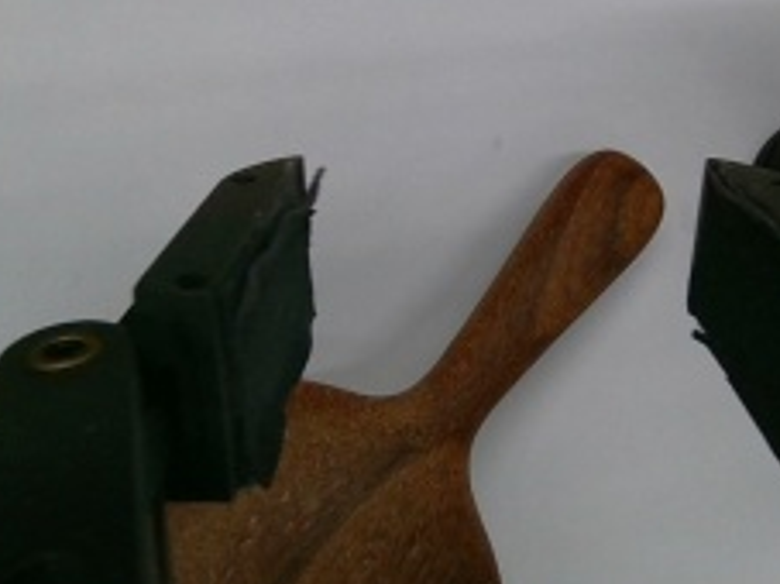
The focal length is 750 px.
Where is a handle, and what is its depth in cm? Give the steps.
Pixel: (592, 228)
Edge pixels: (503, 268), (569, 324)
Size in pixels = √((569 - 503)² + (324 - 268)²) = 87 px
True size ≈ 2.2 cm
Distance from the camera = focal length × true size / size in pixels = 750 × 2.2 / 87 = 19.0 cm
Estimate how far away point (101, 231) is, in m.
0.196
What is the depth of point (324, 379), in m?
0.195
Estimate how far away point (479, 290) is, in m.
0.212
